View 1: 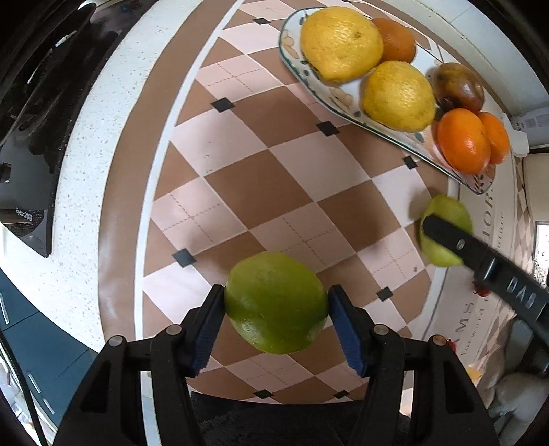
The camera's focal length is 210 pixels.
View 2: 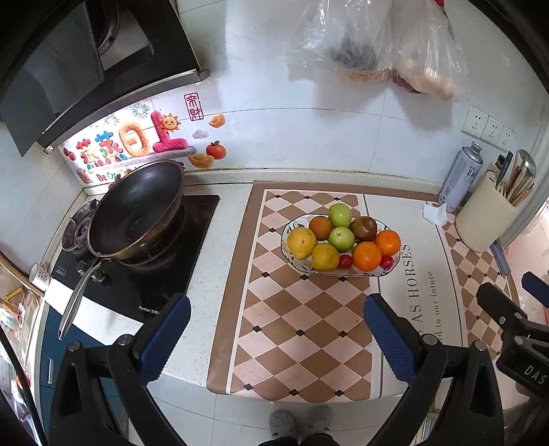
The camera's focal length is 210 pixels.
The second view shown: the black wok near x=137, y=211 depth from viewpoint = 19.8in
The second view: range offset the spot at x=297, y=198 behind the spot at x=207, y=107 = 5.2in
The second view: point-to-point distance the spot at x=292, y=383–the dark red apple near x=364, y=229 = 13.5in
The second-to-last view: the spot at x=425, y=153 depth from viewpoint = 5.2in
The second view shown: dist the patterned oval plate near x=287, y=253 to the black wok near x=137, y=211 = 17.1in
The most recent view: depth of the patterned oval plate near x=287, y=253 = 17.6in
